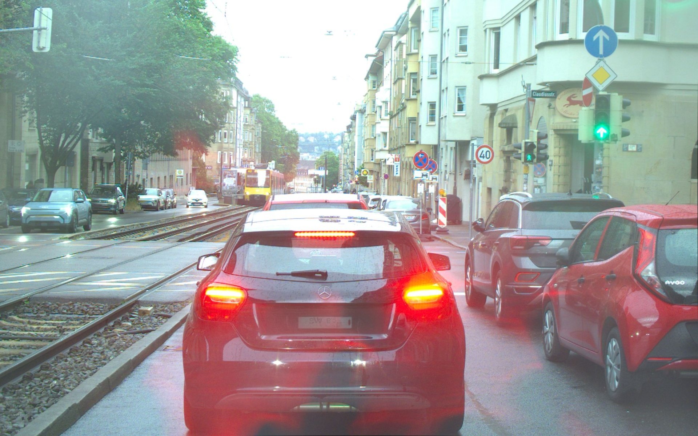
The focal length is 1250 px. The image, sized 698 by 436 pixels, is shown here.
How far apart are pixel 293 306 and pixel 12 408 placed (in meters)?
2.70

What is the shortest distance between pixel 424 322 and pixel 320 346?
0.64 m

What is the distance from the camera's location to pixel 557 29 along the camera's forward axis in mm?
35657

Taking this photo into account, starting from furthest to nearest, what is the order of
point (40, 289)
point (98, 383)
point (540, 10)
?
point (540, 10) > point (40, 289) > point (98, 383)

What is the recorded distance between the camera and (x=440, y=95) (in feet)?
238

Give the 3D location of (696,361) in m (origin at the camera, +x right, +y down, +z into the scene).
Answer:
(2.46, 1.04, 8.79)

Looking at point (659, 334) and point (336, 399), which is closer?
point (336, 399)

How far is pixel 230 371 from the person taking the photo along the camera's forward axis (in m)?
7.38

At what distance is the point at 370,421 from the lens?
739 centimetres

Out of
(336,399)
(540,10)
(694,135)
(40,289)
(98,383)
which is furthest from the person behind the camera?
(540,10)

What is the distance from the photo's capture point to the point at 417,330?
24.4 feet

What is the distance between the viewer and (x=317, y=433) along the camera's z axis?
7283 millimetres

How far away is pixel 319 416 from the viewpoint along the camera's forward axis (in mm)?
7402

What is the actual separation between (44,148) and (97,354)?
5994 cm

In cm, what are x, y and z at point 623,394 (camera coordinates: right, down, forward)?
(204, 132, 917)

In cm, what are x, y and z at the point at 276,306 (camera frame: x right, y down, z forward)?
(-42, 55, 741)

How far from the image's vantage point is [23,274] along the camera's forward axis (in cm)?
2113

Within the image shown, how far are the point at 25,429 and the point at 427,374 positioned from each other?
255 cm

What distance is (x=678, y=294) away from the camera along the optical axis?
8.99m

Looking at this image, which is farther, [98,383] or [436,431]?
[98,383]

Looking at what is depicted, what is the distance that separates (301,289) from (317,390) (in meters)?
0.60

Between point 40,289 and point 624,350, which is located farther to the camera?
point 40,289

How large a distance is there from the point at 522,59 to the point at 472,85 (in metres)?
11.9
